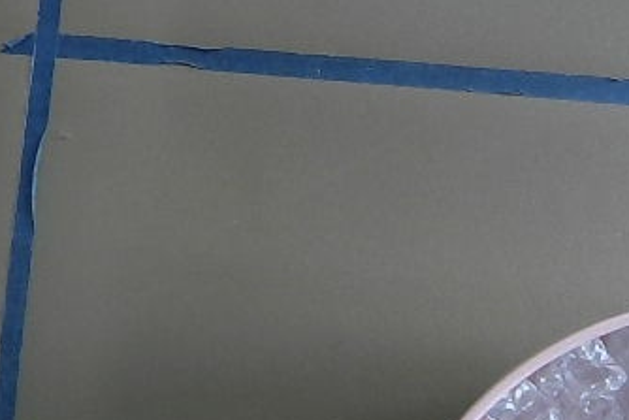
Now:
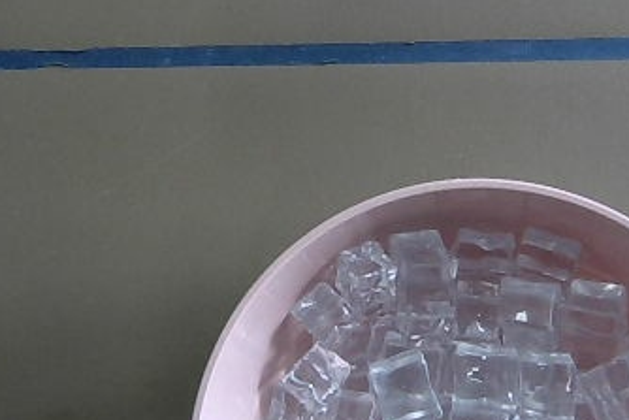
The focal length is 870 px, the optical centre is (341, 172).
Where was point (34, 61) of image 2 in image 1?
[155, 56]
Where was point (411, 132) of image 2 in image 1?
[609, 187]
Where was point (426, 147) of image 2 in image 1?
[625, 206]
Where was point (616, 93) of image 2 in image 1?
out of view
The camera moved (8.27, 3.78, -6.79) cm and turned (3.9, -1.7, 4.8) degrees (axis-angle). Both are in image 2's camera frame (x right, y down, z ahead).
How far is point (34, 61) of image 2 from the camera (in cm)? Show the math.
In image 1: (155, 56)
Lens distortion: small
Corrected for the turn = (155, 56) rotated by (-3.9, 1.7, -4.8) degrees = (176, 131)
Parallax in x = 176 - 34 = 142 px
Pixels from centre = 176 - 341 = -165 px
Depth = (focal length * move right - pixels from centre * move ahead) / parallax = (870 * 8.27 - (-165) * (-6.79)) / 142 = (7194.9 - 1120.35) / 142 = 6074.55 / 142 = 42.8 cm
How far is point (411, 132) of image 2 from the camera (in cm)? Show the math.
In image 1: (609, 187)
Lens distortion: small
Corrected for the turn = (609, 187) rotated by (-3.9, 1.7, -4.8) degrees = (641, 223)
Parallax in x = 641 - 411 = 230 px
Pixels from centre = 641 - 341 = 300 px
Depth = (focal length * move right - pixels from centre * move ahead) / parallax = (870 * 8.27 - 300 * (-6.79)) / 230 = (7194.9 - (-2037)) / 230 = 9231.9 / 230 = 40.1 cm
